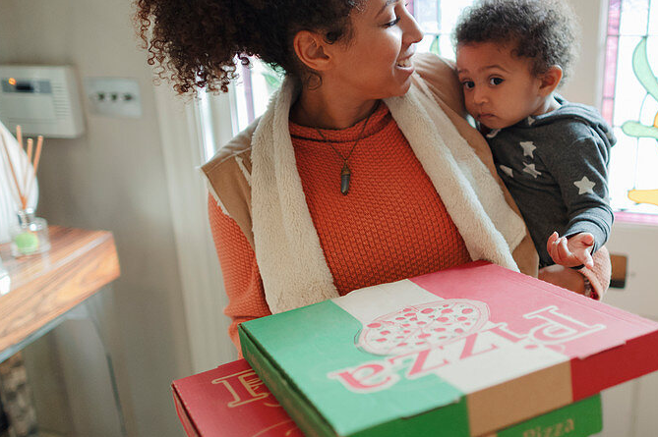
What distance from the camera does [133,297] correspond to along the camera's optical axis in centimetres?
184

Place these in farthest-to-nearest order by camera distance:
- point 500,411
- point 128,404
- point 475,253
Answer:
1. point 128,404
2. point 475,253
3. point 500,411

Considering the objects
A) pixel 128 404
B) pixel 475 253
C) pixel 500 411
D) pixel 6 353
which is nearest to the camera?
pixel 500 411

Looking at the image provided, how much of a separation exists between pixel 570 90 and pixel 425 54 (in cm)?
37

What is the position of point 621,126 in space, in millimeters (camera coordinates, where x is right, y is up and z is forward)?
(623, 198, 1280)

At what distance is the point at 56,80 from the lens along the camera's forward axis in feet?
5.41

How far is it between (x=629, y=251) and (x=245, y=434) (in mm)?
994

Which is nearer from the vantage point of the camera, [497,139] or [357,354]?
[357,354]

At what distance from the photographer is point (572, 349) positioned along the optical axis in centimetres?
61

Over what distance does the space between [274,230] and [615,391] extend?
0.96 meters

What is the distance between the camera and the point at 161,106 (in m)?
1.58

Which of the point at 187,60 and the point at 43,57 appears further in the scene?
the point at 43,57

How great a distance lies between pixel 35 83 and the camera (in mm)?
1678

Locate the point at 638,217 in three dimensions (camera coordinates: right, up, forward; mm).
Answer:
(677, 2, 1309)

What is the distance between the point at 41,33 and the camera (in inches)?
65.8

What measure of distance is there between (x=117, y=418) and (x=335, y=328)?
145 centimetres

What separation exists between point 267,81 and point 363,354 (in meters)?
1.02

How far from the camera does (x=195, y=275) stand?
5.66ft

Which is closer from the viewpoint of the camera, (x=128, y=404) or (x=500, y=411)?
(x=500, y=411)

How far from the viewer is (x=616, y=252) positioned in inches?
52.1

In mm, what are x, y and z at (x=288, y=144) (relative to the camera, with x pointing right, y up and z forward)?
(-60, 115, 995)

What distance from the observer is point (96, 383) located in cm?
196

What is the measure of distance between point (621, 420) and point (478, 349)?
3.36 feet
